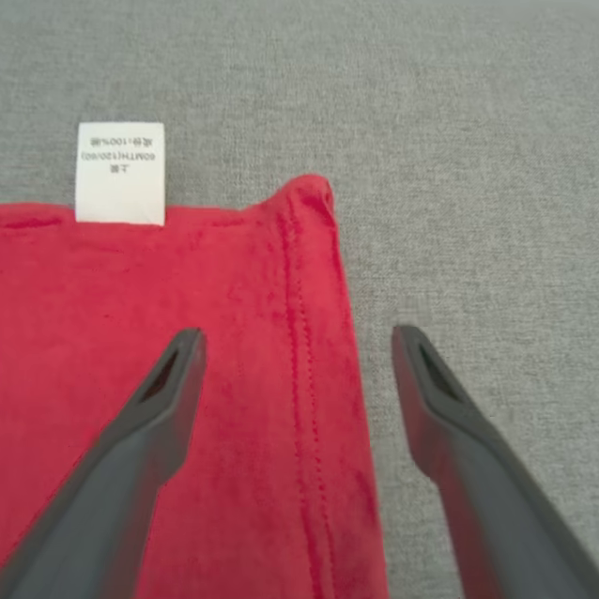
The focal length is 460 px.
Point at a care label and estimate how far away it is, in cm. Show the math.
Pixel: (120, 173)
Endpoints: (120, 122), (120, 222)
Span in pixels = 222 - 122 = 100 px
Real span ~ 3.1 cm
Distance = focal length * real span / span in pixels = 460 * 3.1 / 100 = 14.3 cm
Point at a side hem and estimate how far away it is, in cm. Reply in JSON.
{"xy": [316, 390], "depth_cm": 12.9}
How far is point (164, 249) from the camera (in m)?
0.144
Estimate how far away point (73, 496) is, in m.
0.065
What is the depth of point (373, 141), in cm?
17.9
